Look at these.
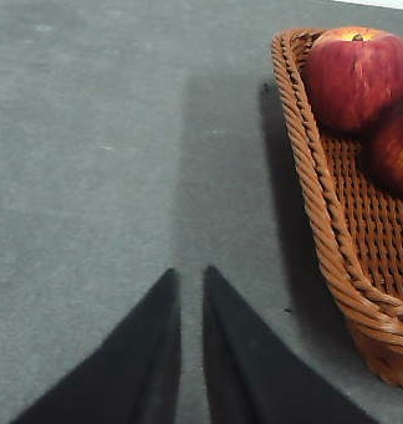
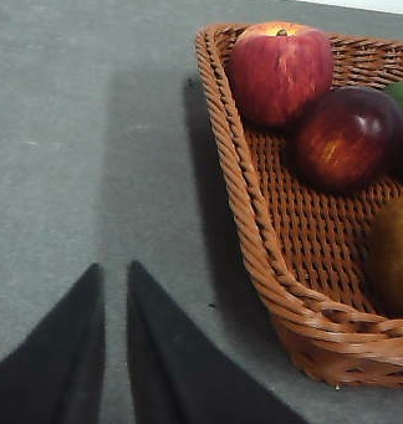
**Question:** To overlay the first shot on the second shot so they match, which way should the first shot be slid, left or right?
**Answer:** Left.

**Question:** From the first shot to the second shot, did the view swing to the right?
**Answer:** Yes.

